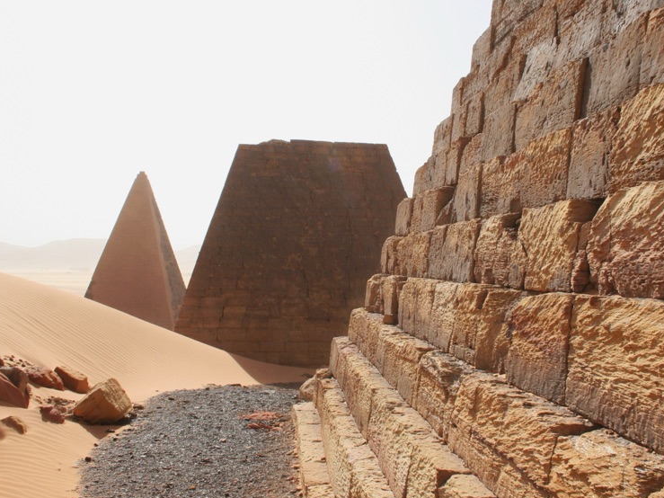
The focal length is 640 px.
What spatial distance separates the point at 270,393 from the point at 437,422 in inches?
312

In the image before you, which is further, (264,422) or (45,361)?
(45,361)

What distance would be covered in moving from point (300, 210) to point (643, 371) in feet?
45.7

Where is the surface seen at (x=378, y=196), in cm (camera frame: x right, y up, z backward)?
(120, 135, -1631)

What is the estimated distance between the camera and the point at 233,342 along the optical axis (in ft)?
50.4

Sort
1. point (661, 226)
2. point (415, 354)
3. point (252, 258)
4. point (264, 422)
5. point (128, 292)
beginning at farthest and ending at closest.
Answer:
1. point (128, 292)
2. point (252, 258)
3. point (264, 422)
4. point (415, 354)
5. point (661, 226)

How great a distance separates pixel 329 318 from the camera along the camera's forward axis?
1546 cm

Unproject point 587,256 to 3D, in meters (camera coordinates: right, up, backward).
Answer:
(1.11, -0.03, -2.74)

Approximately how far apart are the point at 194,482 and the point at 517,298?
14.5 ft

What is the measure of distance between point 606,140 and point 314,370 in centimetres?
1263

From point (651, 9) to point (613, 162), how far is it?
2.59 ft

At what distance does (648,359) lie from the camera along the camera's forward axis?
2117mm

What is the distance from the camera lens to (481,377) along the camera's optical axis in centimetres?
332

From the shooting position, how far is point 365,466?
4247 millimetres

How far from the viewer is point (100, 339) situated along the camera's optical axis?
44.0 ft

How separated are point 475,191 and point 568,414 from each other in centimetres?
224

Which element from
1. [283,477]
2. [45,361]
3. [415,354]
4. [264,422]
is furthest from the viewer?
[45,361]

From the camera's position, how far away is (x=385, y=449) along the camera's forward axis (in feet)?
13.5

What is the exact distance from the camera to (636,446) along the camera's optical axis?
2.12 meters

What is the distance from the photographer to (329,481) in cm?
525

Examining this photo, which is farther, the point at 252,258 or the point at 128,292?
the point at 128,292

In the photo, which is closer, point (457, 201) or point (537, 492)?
point (537, 492)

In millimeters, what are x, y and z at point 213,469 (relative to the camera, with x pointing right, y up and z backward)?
(-1235, -2307, -6853)
